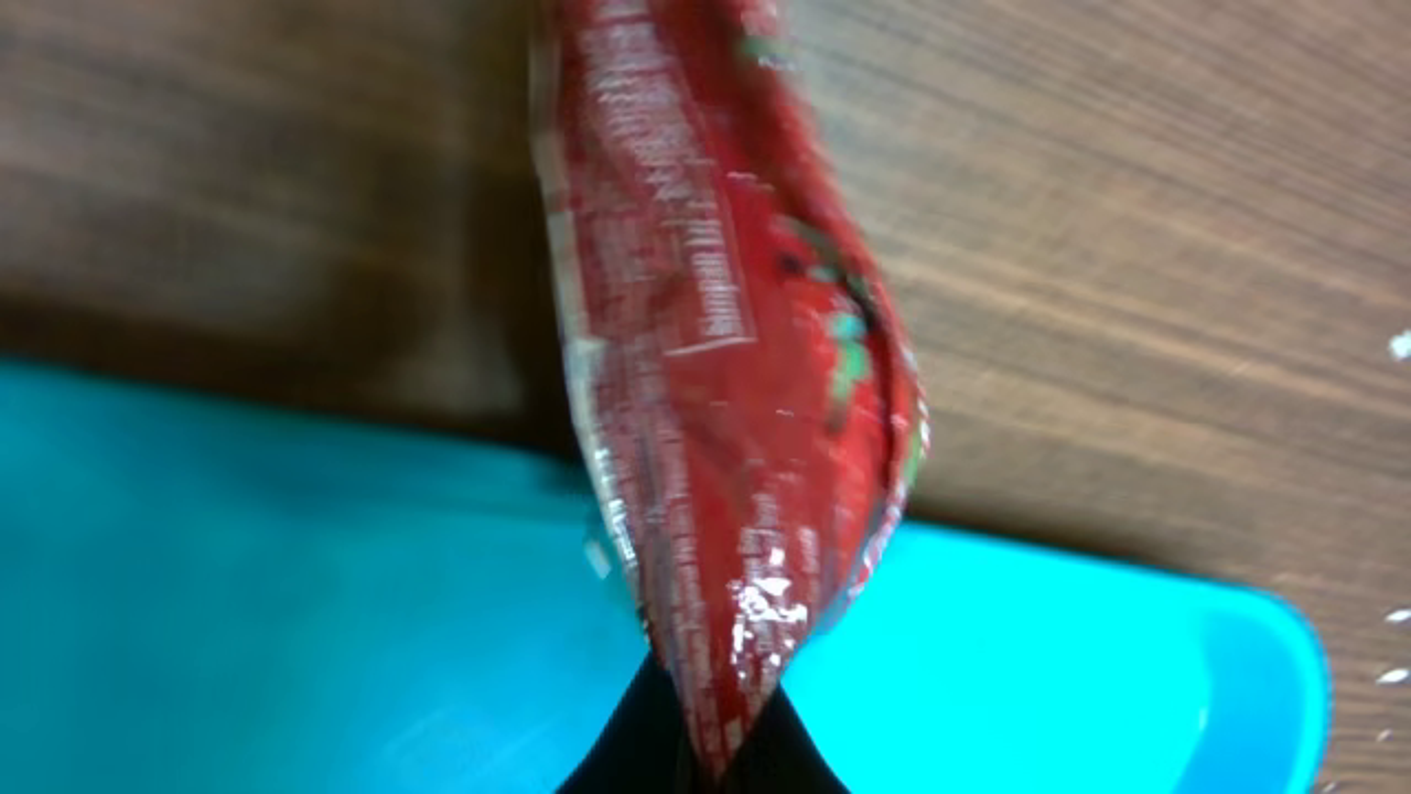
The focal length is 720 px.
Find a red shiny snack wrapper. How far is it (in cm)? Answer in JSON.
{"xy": [741, 365], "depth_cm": 7.4}
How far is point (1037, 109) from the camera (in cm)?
11.7
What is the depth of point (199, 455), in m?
0.090
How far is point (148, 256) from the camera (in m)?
0.088
